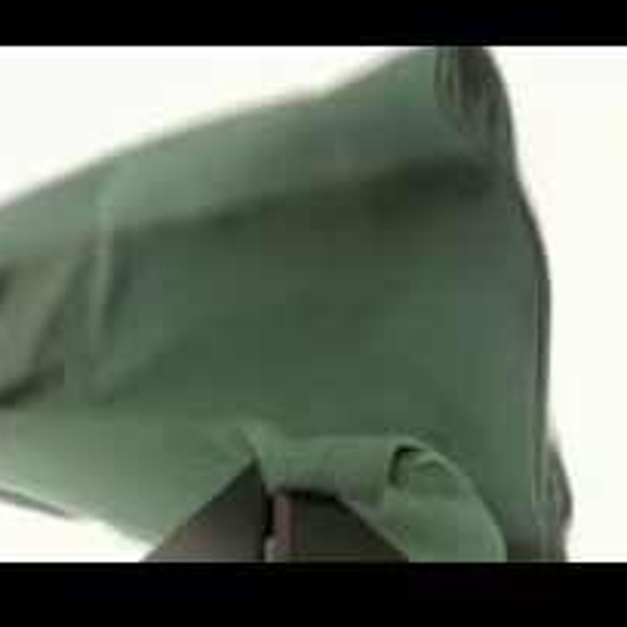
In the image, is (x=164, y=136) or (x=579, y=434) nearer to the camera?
(x=579, y=434)

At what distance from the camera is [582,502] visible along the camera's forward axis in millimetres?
221

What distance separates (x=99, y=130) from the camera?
1.091 feet

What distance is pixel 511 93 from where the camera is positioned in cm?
21.1

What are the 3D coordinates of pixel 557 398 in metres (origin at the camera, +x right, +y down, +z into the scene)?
(0.074, 0.026, 0.220)

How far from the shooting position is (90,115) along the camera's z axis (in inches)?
13.20

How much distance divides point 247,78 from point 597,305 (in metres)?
0.150

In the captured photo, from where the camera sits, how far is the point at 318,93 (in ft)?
0.821

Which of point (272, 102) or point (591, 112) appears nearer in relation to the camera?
point (591, 112)

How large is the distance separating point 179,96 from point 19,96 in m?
0.130

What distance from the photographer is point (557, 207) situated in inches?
8.22

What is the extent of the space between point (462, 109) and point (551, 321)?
70mm

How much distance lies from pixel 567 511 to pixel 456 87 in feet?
0.446

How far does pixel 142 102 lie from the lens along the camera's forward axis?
1.014ft

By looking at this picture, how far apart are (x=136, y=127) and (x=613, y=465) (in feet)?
0.767

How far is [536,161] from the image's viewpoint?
21.0 cm

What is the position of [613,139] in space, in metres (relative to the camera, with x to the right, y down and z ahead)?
(0.079, -0.046, 0.196)

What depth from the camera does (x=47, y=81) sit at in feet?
1.156

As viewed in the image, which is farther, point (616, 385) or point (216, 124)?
point (216, 124)

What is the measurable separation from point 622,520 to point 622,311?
0.208 feet

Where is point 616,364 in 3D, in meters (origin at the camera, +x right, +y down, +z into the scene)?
(0.086, 0.015, 0.207)
